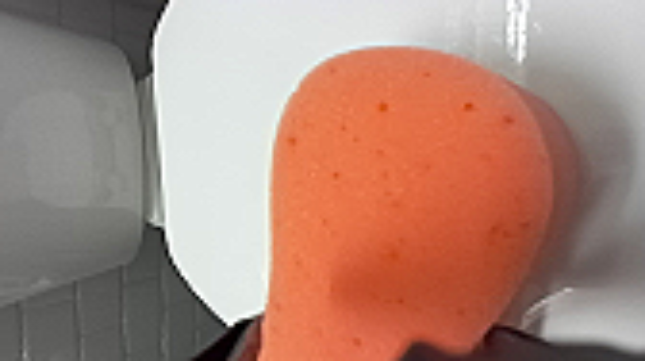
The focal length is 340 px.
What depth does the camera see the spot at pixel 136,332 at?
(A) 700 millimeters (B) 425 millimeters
(A) 700 millimeters
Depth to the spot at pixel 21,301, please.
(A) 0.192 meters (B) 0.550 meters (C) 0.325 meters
(B) 0.550 meters
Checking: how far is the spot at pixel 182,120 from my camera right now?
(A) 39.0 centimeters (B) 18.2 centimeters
(A) 39.0 centimeters
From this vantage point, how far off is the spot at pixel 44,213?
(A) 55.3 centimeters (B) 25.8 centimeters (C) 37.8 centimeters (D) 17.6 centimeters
(C) 37.8 centimeters
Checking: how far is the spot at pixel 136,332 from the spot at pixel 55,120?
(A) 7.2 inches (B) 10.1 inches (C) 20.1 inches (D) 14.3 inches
(C) 20.1 inches
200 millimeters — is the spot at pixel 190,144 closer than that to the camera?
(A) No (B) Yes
(A) No
